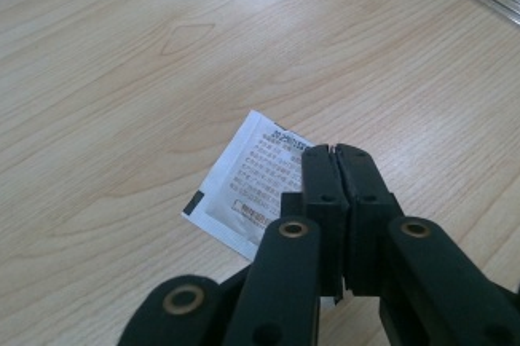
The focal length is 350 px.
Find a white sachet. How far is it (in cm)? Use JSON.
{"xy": [248, 180], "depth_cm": 13.7}
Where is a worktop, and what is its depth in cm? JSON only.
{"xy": [104, 67], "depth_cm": 16.7}
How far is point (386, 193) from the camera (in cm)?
8.4
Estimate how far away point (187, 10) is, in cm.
18.4
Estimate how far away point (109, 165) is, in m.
0.142
